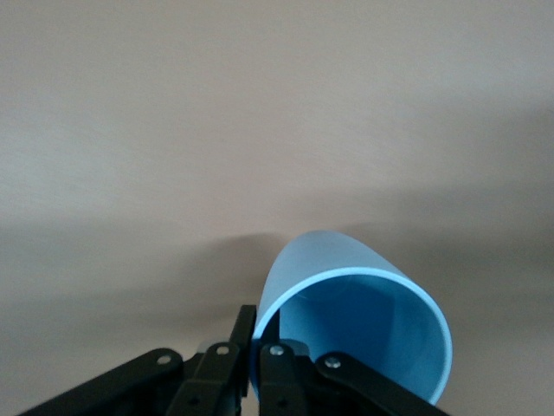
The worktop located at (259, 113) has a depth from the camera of twenty-eight centimetres.
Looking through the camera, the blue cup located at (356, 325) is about nineteen centimetres away.
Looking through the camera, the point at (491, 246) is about thirty-one centimetres away.
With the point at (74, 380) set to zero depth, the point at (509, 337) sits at four centimetres.
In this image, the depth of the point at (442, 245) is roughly thirty-one centimetres.
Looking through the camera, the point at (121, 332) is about twenty-eight centimetres away.
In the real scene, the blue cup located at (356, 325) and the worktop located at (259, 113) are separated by eighteen centimetres, point to point.
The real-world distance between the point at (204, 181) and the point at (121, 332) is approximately fourteen centimetres.
